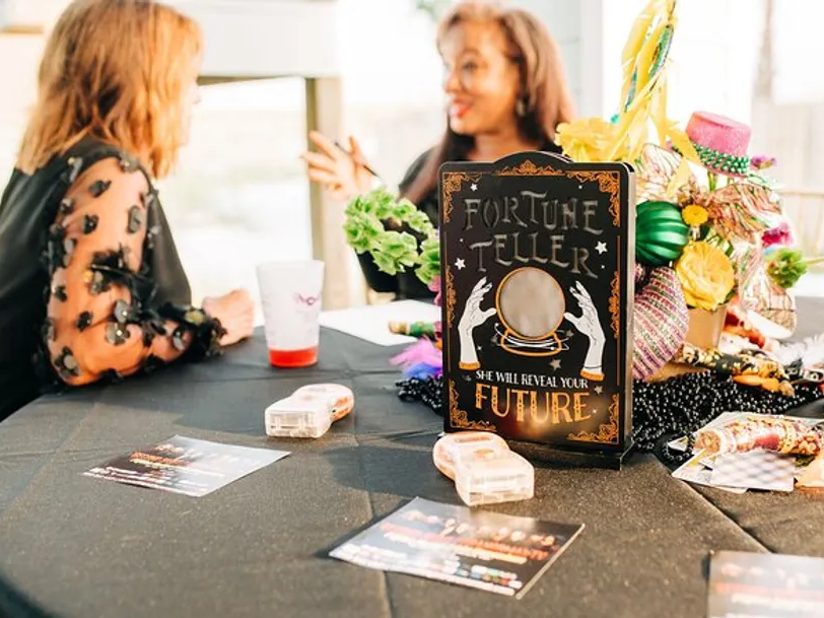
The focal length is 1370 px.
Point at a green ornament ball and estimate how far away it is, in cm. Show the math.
Pixel: (660, 233)
Edge pixels: (659, 265), (660, 202)
Apparent size = √((660 - 659)² + (265 - 202)²) = 63 px
Physical size ≈ 7.5 cm
Distance from the camera = focal length × physical size / apparent size = 1370 × 7.5 / 63 = 163.1 cm
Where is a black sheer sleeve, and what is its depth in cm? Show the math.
Pixel: (112, 282)
Edge pixels: (91, 164), (130, 373)
Apparent size = √((130 - 91)² + (373 - 164)²) = 213 px
Physical size ≈ 30.0 cm
Distance from the camera = focal length × physical size / apparent size = 1370 × 30.0 / 213 = 193.0 cm
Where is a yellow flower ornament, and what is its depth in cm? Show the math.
Pixel: (704, 275)
Edge pixels: (696, 242), (713, 310)
Apparent size = √((713 - 696)² + (310 - 242)²) = 70 px
Physical size ≈ 8.6 cm
Distance from the camera = focal length × physical size / apparent size = 1370 × 8.6 / 70 = 168.3 cm
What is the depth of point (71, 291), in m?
1.90
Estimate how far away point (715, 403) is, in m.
1.68
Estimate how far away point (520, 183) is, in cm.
151.4
